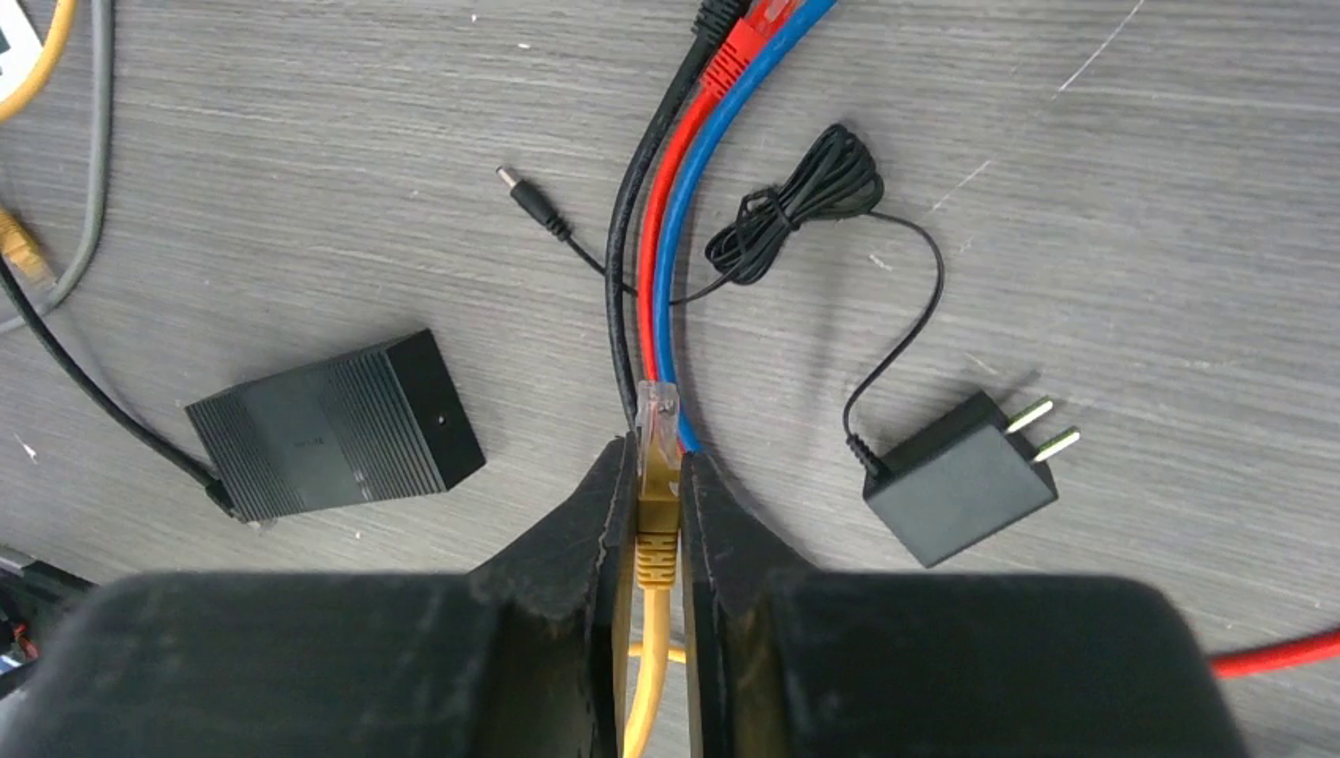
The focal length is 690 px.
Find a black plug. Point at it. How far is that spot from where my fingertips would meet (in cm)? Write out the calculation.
Where the fingertips would meet: at (659, 459), depth ≈ 14.9 cm
Black plug: at (961, 480), depth ≈ 21.5 cm
Forward = object depth - fingertip depth = 21.5 - 14.9 = 6.6 cm
Right of the fingertips ≈ 9.4 cm
Down from the fingertips ≈ 1.4 cm
Total distance = √(forward² + right² + down²) = √(6.6² + 9.4² + 1.4²) = 11.6 cm
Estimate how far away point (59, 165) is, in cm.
33.8
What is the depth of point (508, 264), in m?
0.27
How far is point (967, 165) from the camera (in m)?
0.20
